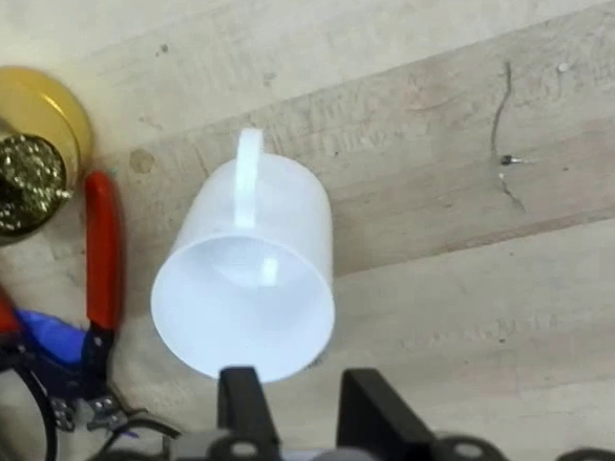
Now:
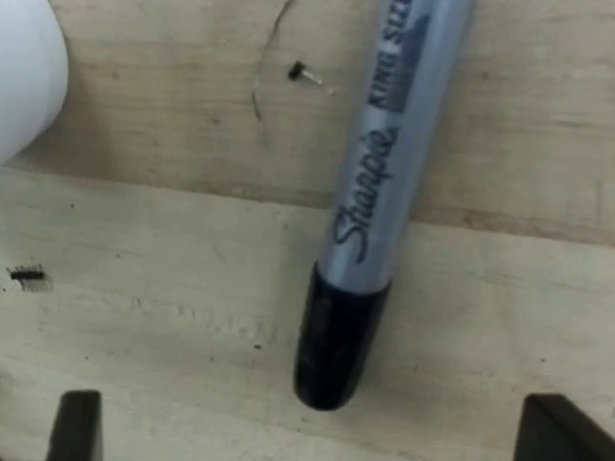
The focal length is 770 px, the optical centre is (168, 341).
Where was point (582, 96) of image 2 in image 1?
out of view
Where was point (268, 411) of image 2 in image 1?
[517, 382]
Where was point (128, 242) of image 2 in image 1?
[388, 305]
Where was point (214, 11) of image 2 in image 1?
[438, 140]
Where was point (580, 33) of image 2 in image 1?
out of view
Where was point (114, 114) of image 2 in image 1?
[369, 225]
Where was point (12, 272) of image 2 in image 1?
hidden
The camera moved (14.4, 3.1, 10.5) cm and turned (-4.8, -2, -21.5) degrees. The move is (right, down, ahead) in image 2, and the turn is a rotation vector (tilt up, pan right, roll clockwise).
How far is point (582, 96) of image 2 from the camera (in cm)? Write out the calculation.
Same point in image 1: out of view, so can't triangulate
Estimated depth ≈ 19.1 cm
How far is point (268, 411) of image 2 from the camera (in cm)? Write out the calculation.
Same point in image 1: (517, 382)
Lens distortion: small
Corrected for the turn = (517, 382) rotated by (4.8, 2, 21.5) degrees = (518, 450)
Disparity in x = 518 − 268 = 250 px
Pixels from centre = 518 − 168 = 350 px
Depth = (focal length × move right − pixels from centre × move ahead) / disparity = (770 × 14.4 − 350 × 10.5) / 250 = (11088 − 3675) / 250 = 7413 / 250 = 29.7 cm
